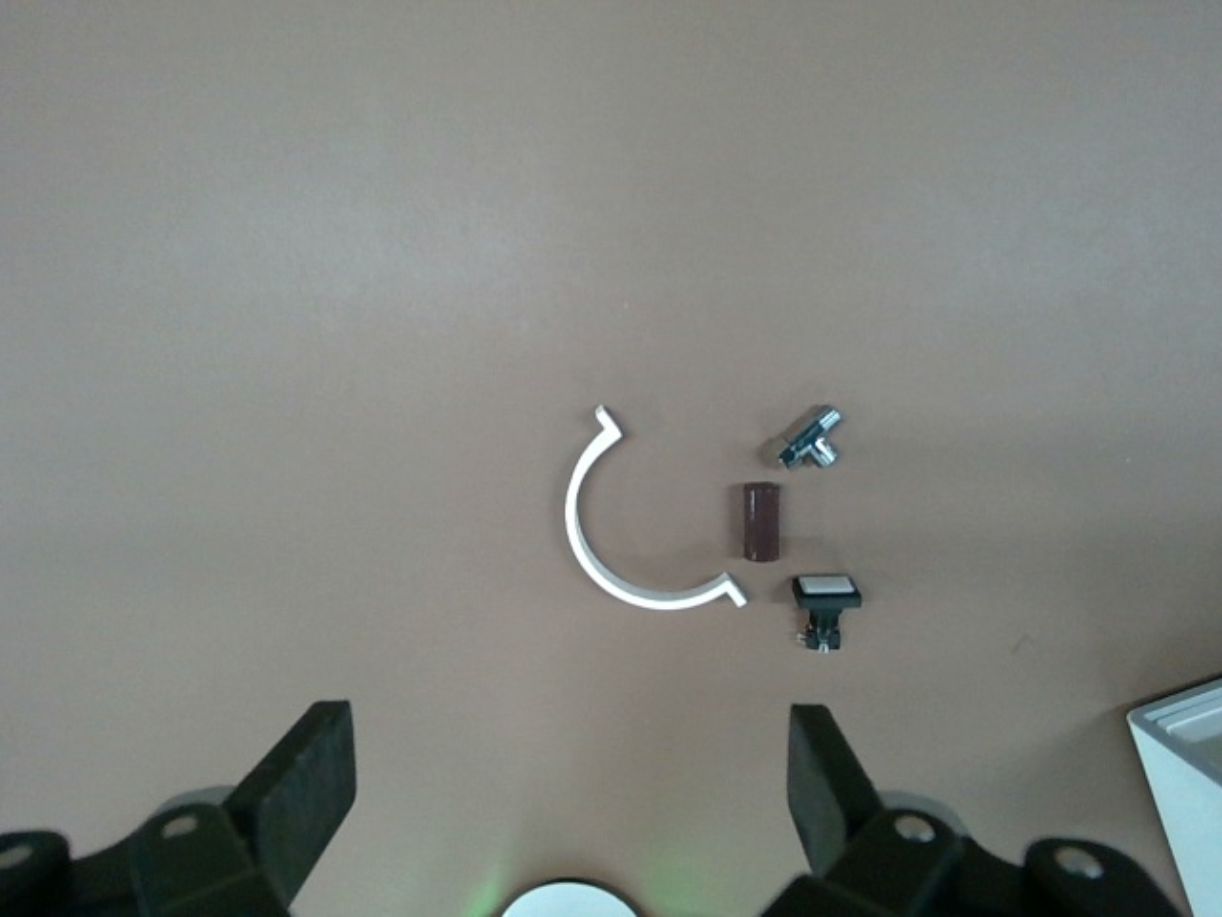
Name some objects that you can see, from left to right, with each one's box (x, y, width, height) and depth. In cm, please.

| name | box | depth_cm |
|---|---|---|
| white curved plastic part | [565, 405, 182, 206] | 60.7 |
| dark brown cylinder | [743, 481, 38, 81] | 58.9 |
| black plastic part | [790, 575, 73, 76] | 61.6 |

